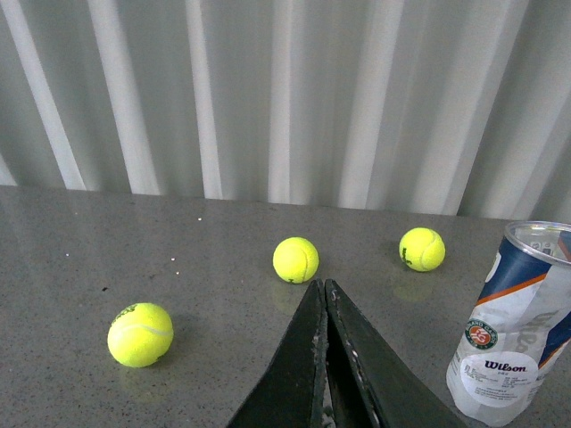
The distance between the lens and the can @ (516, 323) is 29.1 centimeters.
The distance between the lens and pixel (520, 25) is 55.0 centimeters.
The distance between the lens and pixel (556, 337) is 29.9 centimeters.
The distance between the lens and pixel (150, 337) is 37.2 centimeters.
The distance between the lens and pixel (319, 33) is 57.8 centimeters.
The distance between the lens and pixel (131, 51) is 59.6 centimeters.
